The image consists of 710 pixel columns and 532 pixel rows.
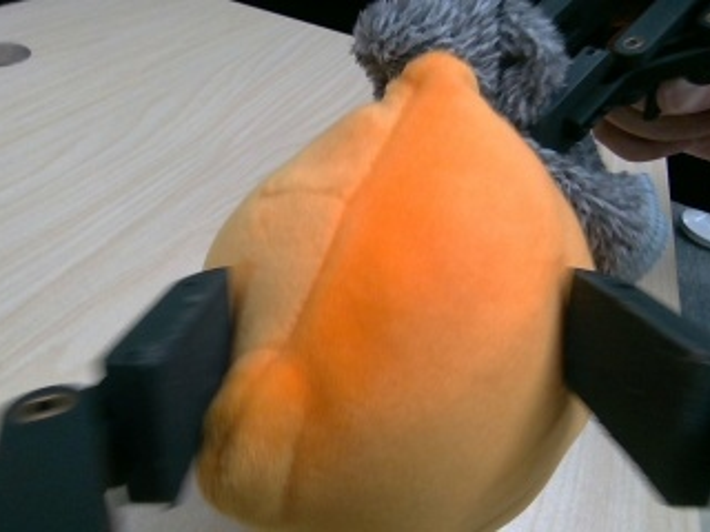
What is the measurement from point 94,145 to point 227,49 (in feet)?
0.611

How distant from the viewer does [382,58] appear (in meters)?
0.127

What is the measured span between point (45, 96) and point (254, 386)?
1.181ft

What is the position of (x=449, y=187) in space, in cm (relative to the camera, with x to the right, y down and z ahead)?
(1.6, -1.4, 8.4)

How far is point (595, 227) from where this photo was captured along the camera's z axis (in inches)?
5.53

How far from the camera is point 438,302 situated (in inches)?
3.15

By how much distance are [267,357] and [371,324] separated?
1.9 centimetres

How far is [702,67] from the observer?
5.65 inches

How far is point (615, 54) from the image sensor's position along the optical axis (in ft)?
0.457

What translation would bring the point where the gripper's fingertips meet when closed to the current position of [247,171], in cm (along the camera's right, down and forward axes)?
(-7.8, -6.8, 19.4)

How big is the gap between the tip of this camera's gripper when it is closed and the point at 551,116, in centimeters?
7.1

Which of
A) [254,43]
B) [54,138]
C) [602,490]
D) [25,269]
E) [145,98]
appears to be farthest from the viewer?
[254,43]

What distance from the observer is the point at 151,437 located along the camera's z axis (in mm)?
66

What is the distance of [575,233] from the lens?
10.2 centimetres

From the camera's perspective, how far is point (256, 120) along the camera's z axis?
35.4 centimetres

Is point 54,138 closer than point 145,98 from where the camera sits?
Yes

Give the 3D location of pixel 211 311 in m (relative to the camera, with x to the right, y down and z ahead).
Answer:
(-0.024, 0.008, 0.082)

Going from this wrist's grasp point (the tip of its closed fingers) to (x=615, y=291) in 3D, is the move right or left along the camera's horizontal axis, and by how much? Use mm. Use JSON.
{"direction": "right", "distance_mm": 36}

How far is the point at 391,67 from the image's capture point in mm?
126

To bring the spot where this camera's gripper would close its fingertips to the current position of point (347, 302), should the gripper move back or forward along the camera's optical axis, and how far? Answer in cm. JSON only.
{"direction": "back", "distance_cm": 3.2}

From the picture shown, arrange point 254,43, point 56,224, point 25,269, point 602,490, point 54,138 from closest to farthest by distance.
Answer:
point 602,490 < point 25,269 < point 56,224 < point 54,138 < point 254,43

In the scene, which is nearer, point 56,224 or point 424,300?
point 424,300

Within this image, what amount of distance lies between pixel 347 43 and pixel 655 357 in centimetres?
48.1

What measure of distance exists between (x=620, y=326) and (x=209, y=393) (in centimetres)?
6.9

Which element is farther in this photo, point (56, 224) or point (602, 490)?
point (56, 224)

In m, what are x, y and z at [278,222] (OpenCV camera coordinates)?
(-0.014, -0.008, 0.090)

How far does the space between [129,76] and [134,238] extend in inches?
7.71
